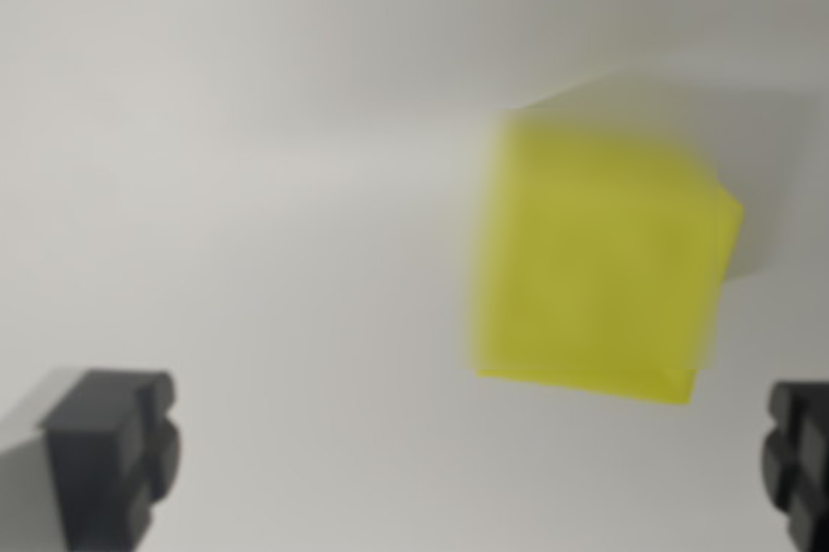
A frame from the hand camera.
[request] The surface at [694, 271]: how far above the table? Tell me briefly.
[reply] It's 5.5 cm up.
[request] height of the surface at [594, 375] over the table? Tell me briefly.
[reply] Its height is 5.5 cm.
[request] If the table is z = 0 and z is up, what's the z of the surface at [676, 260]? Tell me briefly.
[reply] Its height is 5.4 cm.
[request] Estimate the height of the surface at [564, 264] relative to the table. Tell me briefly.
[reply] Its height is 5.3 cm.
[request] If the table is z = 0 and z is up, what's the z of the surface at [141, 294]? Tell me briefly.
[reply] Its height is 0.0 cm.
